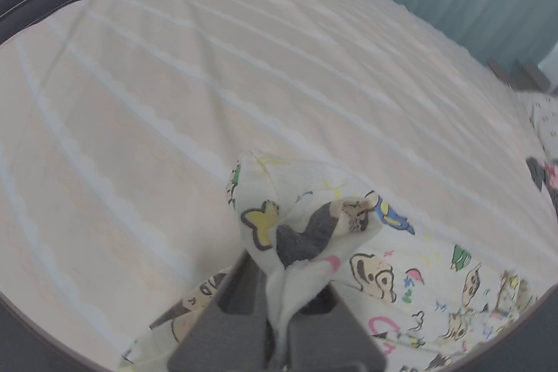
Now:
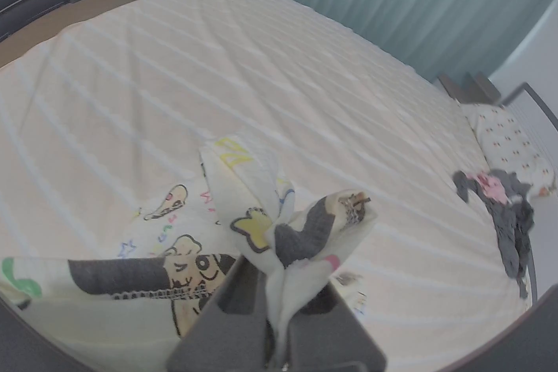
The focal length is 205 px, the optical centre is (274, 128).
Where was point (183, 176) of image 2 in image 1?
[287, 138]
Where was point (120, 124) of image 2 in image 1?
[186, 71]
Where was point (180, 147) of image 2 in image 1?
[274, 101]
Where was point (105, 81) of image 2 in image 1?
[160, 27]
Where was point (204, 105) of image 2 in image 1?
[292, 57]
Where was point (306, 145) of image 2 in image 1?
[411, 110]
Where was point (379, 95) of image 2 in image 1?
[452, 69]
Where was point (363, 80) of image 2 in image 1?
[434, 53]
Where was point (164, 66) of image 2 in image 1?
[233, 16]
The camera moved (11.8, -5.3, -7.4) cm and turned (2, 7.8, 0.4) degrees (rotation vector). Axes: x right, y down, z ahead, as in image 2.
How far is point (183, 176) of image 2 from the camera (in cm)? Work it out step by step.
Match in image 1: (287, 138)
Lens distortion: too large to triangulate
Depth by eye ≈ 28.2 cm
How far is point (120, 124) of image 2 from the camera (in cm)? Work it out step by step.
Match in image 1: (186, 71)
Lens distortion: too large to triangulate
Depth by eye ≈ 29.0 cm
